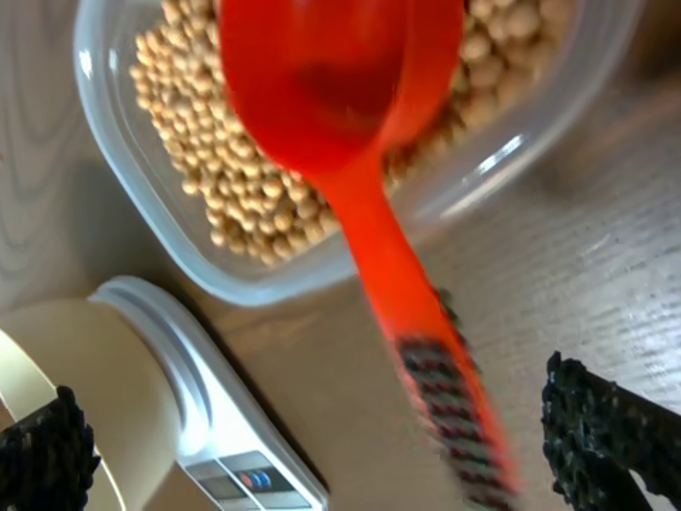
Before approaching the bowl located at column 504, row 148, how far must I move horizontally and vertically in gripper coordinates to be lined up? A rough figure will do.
Aligning the claw with the bowl located at column 504, row 148 in the gripper's frame takes 44 mm to the right and 51 mm up.
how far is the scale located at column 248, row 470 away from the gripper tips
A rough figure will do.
Approximately 267 mm.
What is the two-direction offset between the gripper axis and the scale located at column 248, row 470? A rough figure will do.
Go 37 mm to the left and 208 mm down.
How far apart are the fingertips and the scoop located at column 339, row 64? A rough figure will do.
Looks like 91 mm.
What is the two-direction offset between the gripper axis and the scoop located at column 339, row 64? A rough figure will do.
The alignment correction needed for the scoop located at column 339, row 64 in the gripper's frame is 11 mm to the right and 66 mm up.
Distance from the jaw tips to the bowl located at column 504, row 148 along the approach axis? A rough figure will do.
Roughly 26 mm.
